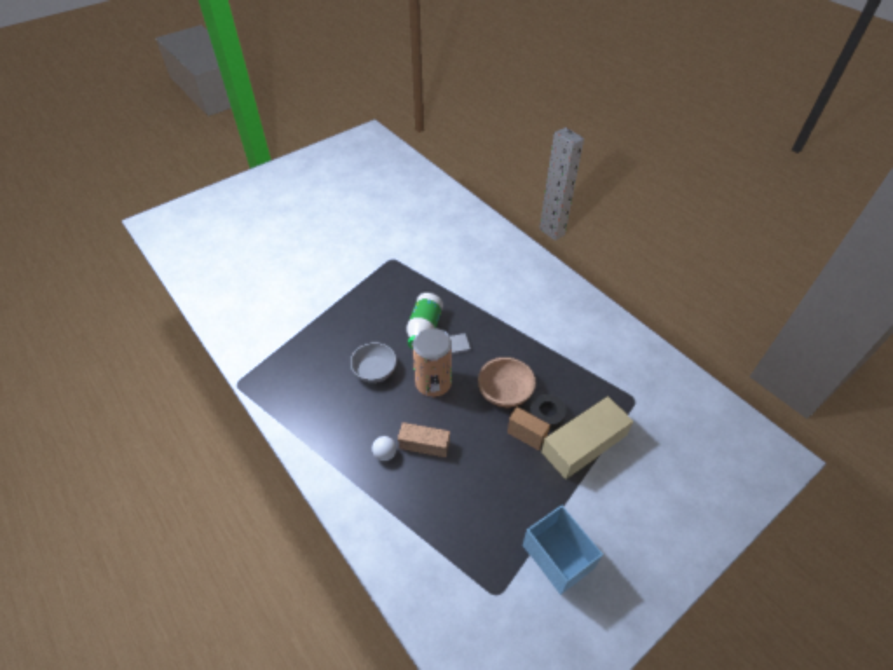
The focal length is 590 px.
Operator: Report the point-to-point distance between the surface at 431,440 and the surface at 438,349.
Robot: around 6 in
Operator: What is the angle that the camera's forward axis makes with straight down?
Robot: around 39°
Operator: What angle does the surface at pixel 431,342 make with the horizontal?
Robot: around 0°
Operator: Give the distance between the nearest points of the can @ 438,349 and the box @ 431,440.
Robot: around 3 in
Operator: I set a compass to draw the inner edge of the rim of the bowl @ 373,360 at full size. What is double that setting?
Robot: around 3 in
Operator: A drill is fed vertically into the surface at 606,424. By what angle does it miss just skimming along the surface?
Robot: around 89°
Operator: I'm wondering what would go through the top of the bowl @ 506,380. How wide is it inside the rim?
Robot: around 4 in
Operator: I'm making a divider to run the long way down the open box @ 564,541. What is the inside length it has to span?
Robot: around 3 in
